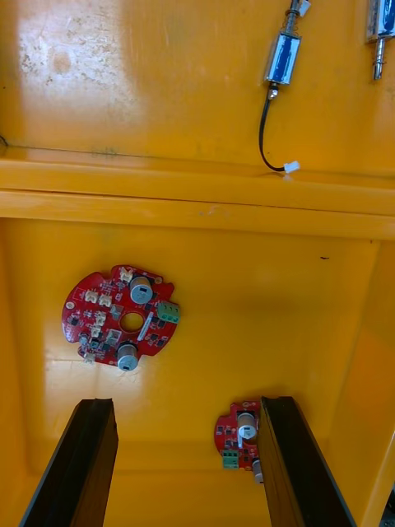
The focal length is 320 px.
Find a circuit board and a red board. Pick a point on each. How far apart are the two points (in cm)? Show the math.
Circuit board: pixel (95, 314), depth ~ 25.2 cm
Red board: pixel (225, 434), depth ~ 31.5 cm
Offset across the image ~ 16.9 cm
Depth offset = 31.5 - 25.2 = 6.3 cm
Straight-line distance = sqrt(offset across the image**2 + depth offset**2) = sqrt(16.9**2 + 6.3**2) = 18.0 cm
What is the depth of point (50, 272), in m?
0.253
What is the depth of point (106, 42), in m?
0.208
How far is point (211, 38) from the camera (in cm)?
21.2
